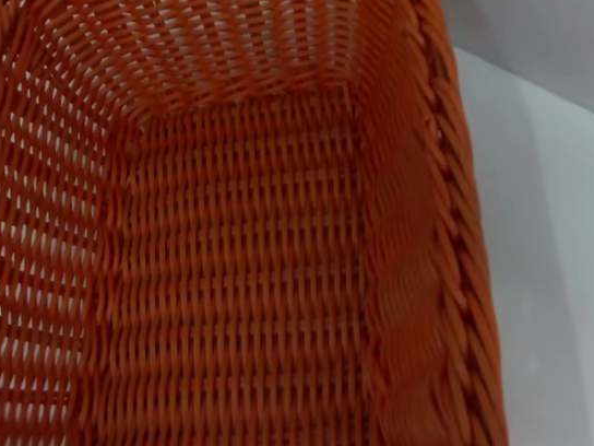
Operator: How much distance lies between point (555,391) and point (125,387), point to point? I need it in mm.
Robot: ~192 mm
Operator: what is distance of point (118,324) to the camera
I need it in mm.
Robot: ~328 mm
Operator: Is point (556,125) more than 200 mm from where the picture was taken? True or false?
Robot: True
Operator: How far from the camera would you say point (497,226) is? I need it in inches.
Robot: ~12 in
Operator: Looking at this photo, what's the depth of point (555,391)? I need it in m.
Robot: ~0.28 m
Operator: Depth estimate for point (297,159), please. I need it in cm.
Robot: ~34 cm
